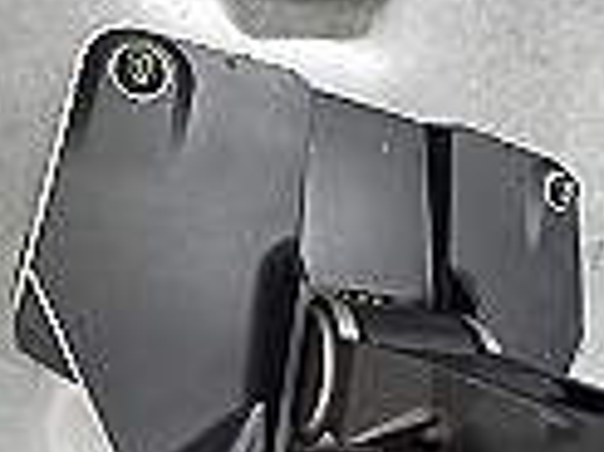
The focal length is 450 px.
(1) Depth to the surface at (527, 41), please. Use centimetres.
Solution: Maybe 98.7 cm.
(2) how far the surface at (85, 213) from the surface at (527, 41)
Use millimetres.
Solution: I'd say 1003 mm.
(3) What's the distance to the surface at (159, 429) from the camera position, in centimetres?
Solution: 38.0 cm.
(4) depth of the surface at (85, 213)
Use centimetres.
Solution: Somewhere near 39.2 cm.
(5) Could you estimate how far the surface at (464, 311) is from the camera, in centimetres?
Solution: I'd estimate 52.1 cm.
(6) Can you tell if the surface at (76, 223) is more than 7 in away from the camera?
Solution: yes
